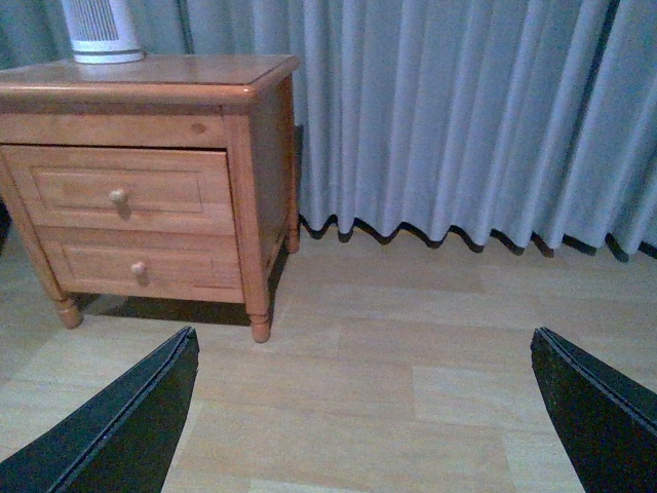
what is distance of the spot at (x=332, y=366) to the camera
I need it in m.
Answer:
0.801 metres
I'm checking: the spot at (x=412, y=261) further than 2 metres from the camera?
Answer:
No
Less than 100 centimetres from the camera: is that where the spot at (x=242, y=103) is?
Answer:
Yes
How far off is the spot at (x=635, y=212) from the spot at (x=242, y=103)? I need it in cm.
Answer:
94.0 centimetres
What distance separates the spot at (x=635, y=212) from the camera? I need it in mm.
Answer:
961 millimetres
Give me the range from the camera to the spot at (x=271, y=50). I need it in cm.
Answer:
87.8 centimetres
